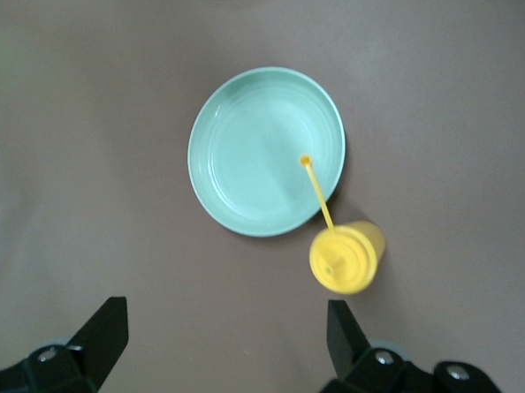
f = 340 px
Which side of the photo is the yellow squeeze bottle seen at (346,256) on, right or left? right
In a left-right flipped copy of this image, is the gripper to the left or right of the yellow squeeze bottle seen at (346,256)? right
